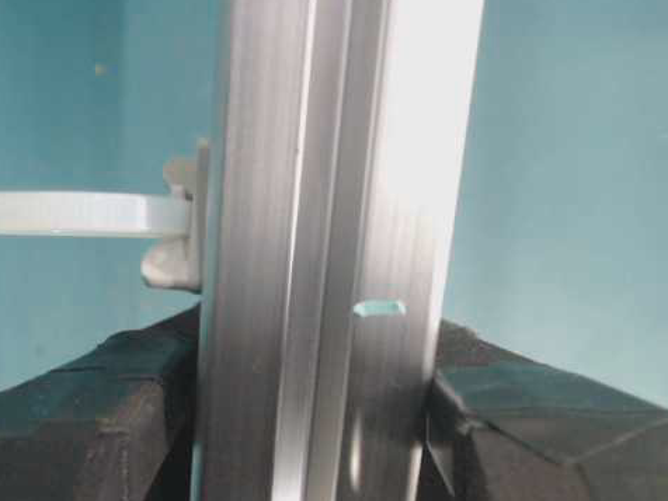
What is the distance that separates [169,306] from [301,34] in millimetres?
287

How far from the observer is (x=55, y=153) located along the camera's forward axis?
1.212ft

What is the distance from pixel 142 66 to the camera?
1.192 feet

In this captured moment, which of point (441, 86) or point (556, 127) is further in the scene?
point (556, 127)

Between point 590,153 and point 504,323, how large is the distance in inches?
3.16

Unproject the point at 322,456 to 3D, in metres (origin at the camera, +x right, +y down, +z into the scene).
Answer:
(-0.002, 0.026, 0.113)

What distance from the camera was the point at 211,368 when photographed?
0.11 metres

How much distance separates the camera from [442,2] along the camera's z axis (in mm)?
106

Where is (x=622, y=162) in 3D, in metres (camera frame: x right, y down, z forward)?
(0.120, -0.037, 0.378)

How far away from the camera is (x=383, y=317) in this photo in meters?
0.11

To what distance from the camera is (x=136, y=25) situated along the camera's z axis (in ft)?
1.18

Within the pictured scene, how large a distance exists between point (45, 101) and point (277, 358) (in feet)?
0.94

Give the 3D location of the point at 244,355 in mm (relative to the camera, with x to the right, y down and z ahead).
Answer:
(-11, 13, 110)

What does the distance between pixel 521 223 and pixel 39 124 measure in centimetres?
20.6

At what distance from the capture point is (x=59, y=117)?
14.42 inches

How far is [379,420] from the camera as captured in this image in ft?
0.37

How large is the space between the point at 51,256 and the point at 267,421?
0.950 feet

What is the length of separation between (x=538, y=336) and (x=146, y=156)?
0.607ft

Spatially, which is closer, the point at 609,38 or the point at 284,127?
the point at 284,127

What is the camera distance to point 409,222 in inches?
4.31

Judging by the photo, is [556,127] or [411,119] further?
[556,127]
